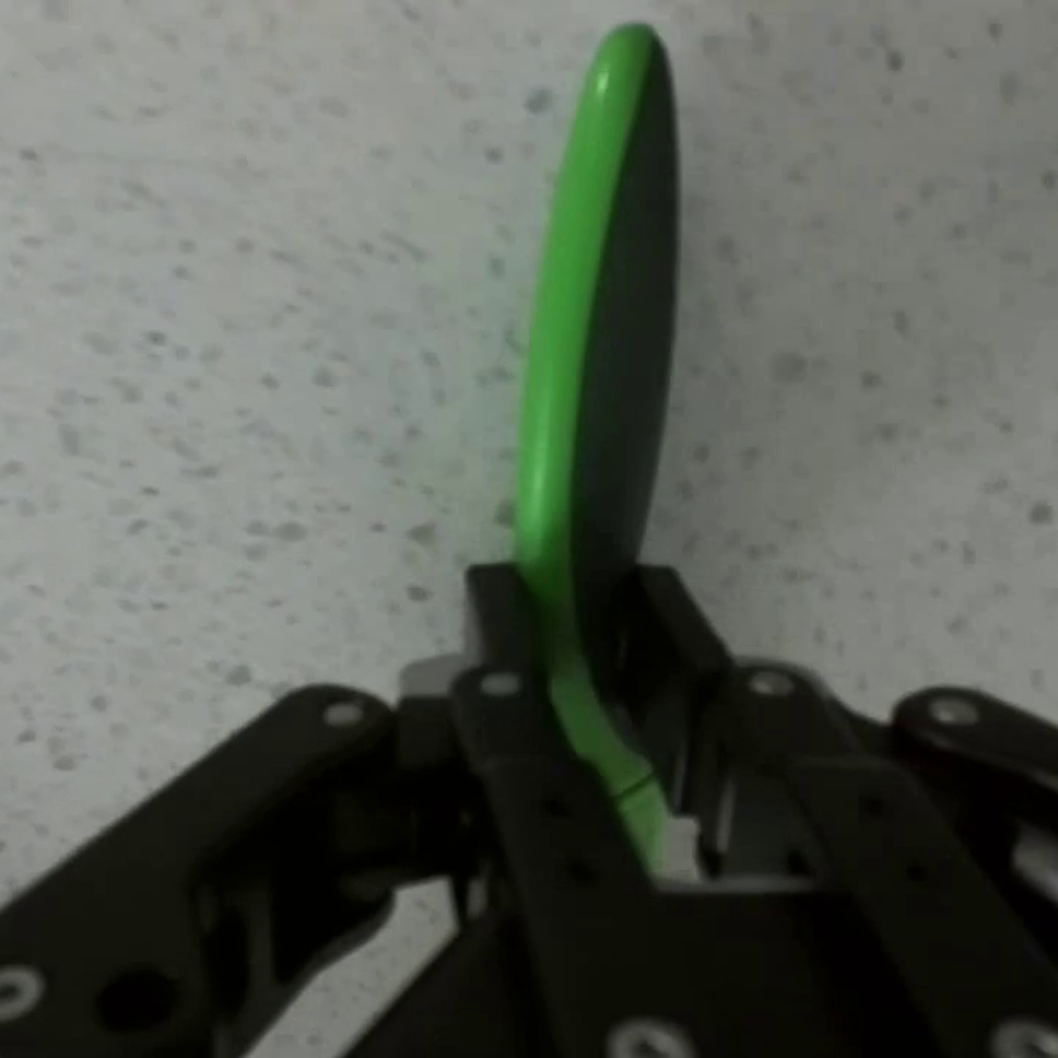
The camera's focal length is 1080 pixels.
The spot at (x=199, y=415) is 0.0 inches above the work surface.
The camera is 6.6 inches above the work surface.
